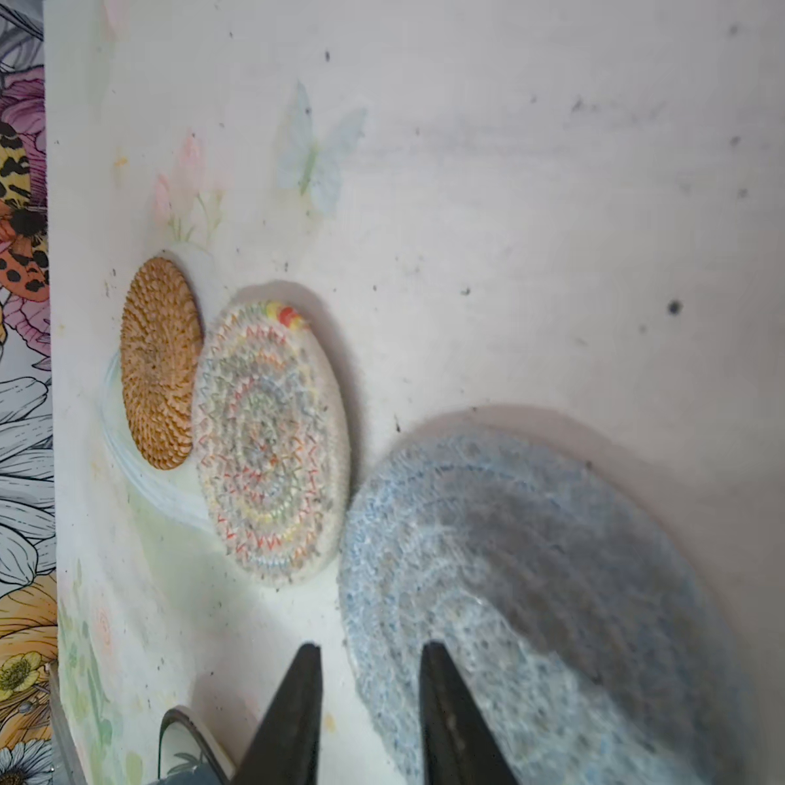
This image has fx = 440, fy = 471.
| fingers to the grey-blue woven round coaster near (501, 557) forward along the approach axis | 15 millimeters |
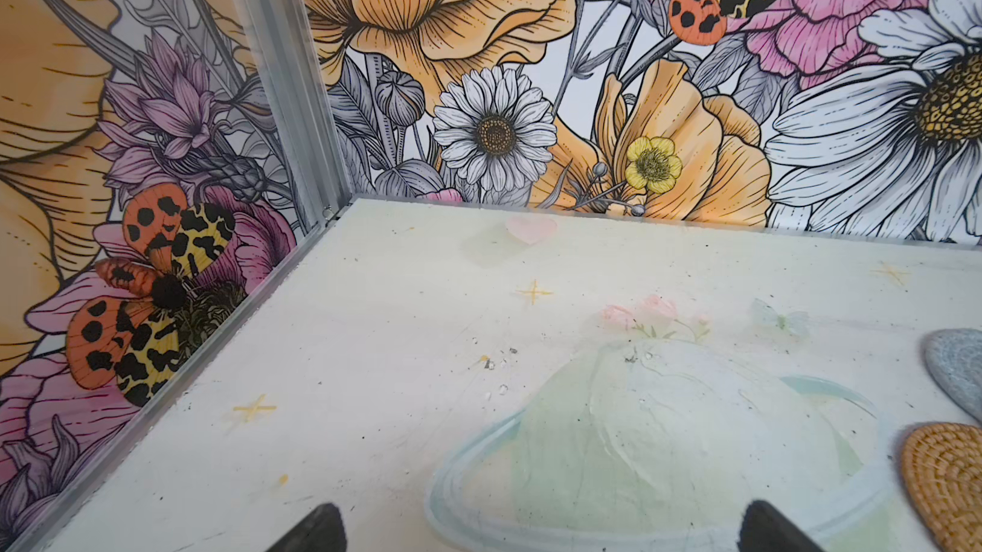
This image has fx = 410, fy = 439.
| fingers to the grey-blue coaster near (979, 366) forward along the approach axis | 166 millimeters |
